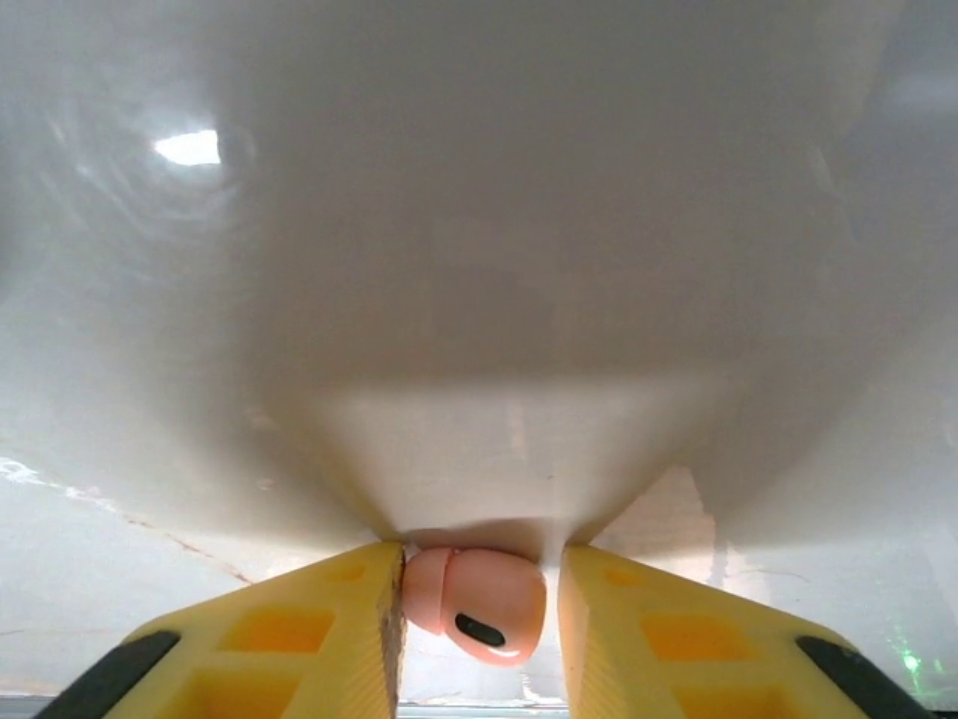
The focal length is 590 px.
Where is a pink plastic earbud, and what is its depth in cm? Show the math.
Pixel: (481, 598)
Opposite edges: (463, 647), (483, 550)
Size in pixels = √((483 - 463)² + (647 - 550)²) = 99 px
Actual size ≈ 1.3 cm
Depth = focal length · actual size / size in pixels = 590 · 1.3 / 99 = 7.7 cm
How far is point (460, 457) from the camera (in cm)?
7.0
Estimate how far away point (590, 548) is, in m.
0.09
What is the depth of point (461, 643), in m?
0.08
